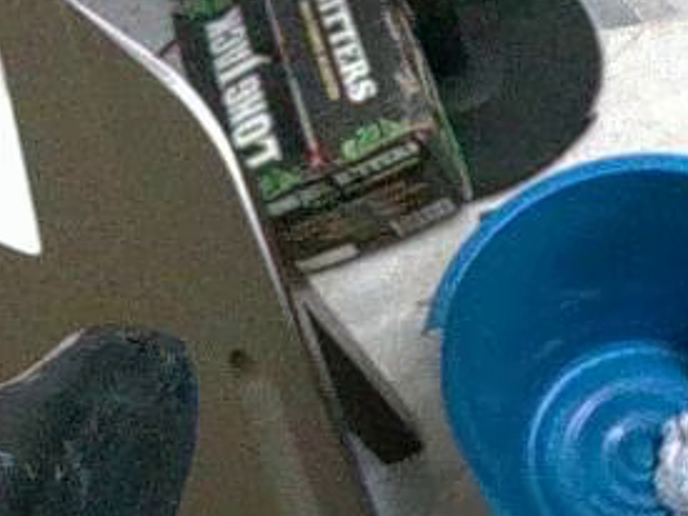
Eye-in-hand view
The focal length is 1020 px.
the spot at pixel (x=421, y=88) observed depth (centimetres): 82
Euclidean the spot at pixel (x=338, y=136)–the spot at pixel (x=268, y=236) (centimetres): 47
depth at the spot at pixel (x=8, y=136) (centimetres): 24
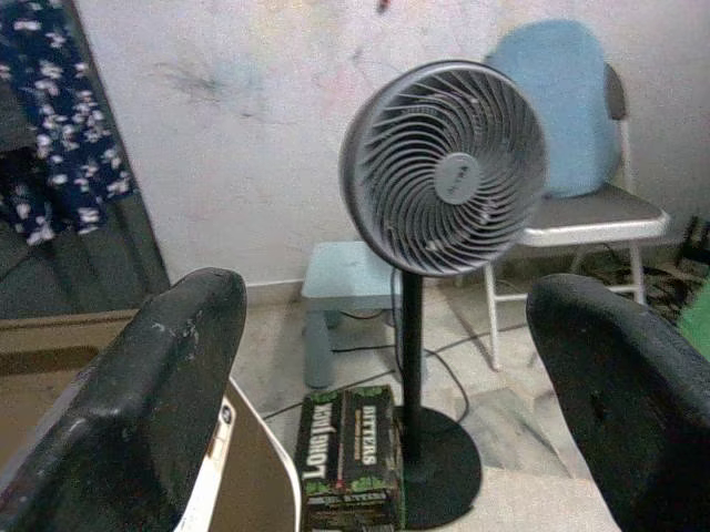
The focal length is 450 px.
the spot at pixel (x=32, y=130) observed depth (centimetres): 71
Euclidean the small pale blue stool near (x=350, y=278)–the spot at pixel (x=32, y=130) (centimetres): 68
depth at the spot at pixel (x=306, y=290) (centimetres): 108
